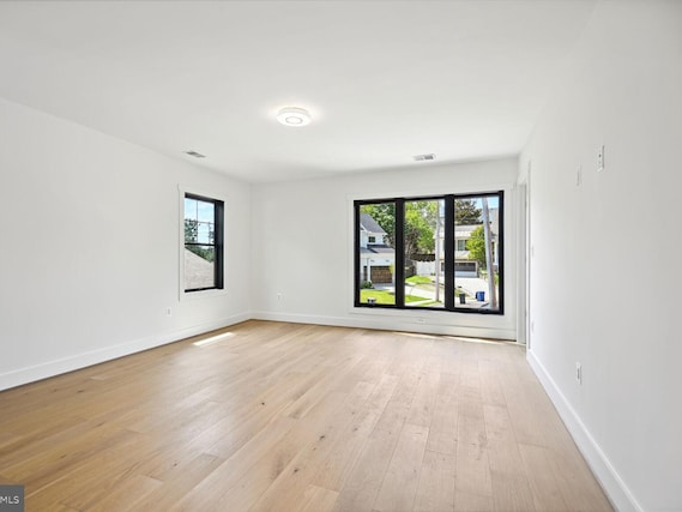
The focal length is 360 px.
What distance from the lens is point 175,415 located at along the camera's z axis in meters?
2.53

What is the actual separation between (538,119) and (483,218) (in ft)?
6.49

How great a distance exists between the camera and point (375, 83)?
280cm

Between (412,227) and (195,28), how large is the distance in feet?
13.9

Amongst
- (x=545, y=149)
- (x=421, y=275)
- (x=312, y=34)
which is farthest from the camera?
(x=421, y=275)

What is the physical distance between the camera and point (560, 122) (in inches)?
108

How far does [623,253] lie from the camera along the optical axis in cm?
166

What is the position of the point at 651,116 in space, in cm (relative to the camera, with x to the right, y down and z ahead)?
(119, -53, 143)

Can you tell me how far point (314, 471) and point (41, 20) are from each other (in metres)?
2.97

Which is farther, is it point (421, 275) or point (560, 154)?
point (421, 275)

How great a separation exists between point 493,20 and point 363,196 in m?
3.77

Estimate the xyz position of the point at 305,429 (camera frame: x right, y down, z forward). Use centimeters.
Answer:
(-24, 115, 236)

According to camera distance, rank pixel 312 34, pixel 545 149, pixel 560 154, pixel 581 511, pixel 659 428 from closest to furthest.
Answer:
pixel 659 428, pixel 581 511, pixel 312 34, pixel 560 154, pixel 545 149

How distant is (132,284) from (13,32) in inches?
107

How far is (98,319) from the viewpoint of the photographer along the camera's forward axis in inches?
148

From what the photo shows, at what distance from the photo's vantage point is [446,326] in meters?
5.31

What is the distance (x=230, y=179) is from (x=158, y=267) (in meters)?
2.12

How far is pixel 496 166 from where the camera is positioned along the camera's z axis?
201 inches

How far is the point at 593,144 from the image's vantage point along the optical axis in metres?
2.04

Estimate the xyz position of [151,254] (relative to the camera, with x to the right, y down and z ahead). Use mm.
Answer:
(-2404, -15, 4410)

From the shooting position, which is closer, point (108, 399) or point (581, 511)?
point (581, 511)

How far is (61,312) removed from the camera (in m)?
3.39

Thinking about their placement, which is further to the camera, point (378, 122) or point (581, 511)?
point (378, 122)
